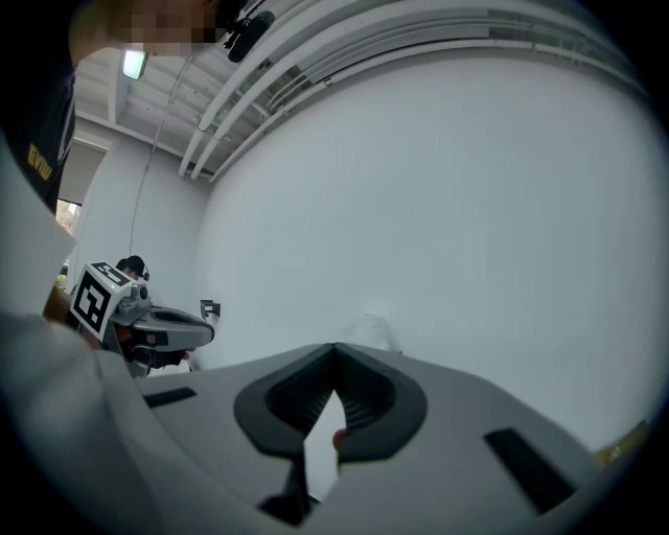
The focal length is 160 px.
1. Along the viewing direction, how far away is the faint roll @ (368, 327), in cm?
About 40.2cm
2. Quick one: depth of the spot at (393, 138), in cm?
About 44.5cm
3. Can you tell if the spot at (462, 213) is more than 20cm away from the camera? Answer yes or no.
Yes
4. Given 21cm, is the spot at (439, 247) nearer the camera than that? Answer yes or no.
No
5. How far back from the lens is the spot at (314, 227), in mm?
About 563mm
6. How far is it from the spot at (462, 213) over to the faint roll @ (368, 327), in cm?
About 38.0cm
